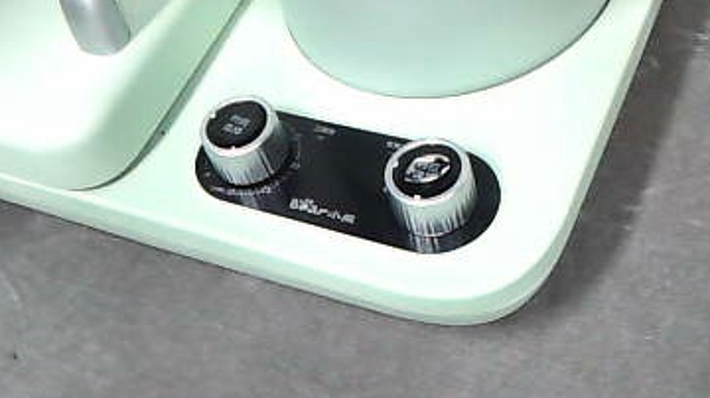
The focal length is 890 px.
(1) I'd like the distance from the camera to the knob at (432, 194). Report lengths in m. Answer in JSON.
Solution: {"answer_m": 0.329}
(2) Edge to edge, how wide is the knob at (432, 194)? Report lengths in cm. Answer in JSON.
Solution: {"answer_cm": 3.1}
